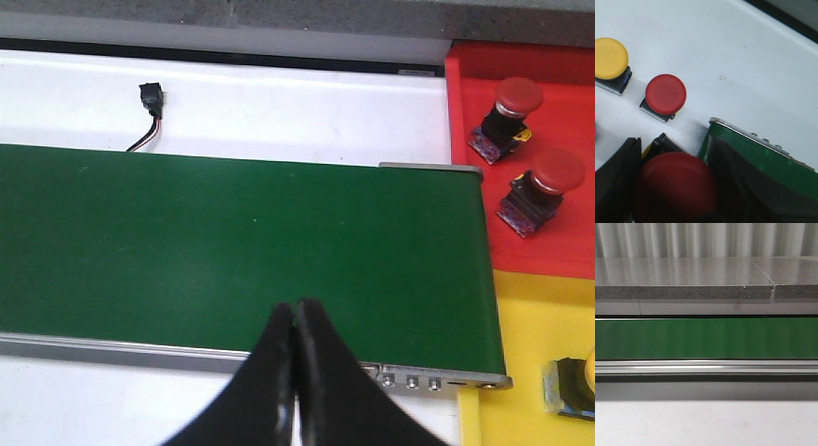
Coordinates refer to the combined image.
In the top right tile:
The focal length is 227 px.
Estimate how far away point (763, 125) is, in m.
0.301
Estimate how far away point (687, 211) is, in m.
0.094
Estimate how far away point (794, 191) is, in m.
0.075
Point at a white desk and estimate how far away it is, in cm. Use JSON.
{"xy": [720, 46], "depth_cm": 31.2}
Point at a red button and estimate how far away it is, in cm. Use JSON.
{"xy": [676, 188], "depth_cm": 9.7}
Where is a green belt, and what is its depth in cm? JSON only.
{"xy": [753, 155], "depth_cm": 21.7}
